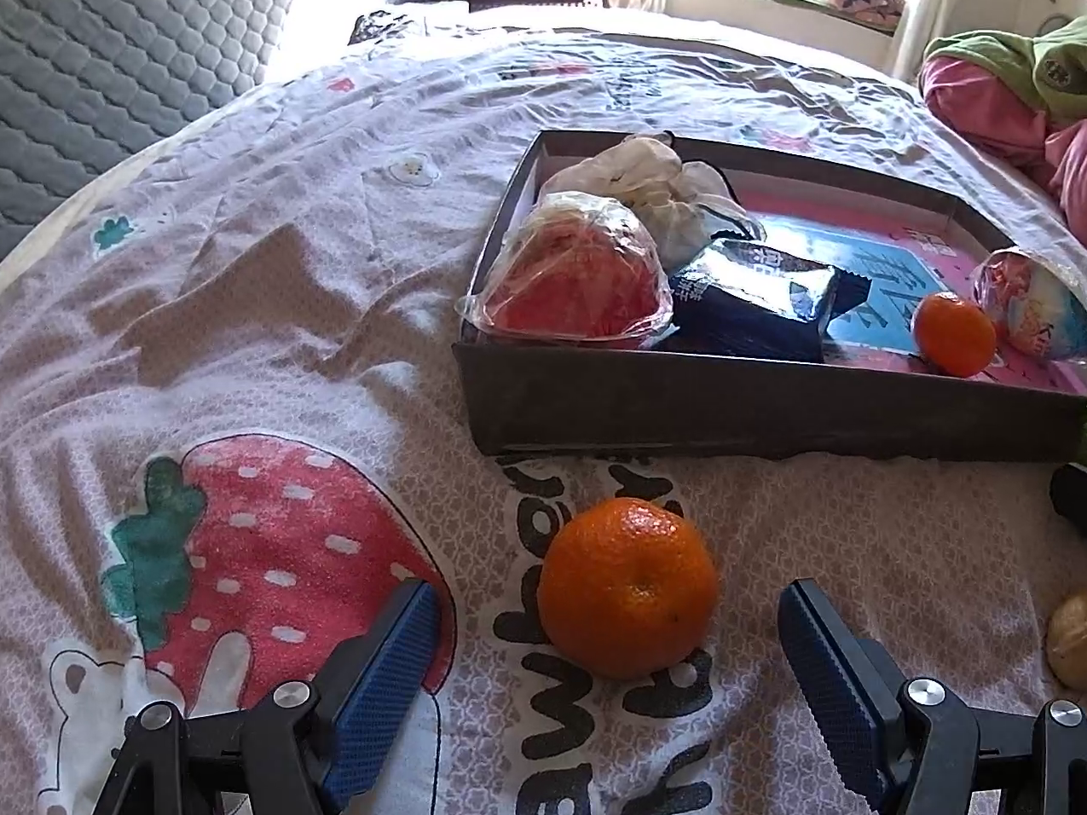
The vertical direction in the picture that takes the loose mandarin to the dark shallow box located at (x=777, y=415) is up.
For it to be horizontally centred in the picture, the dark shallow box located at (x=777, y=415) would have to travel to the left.
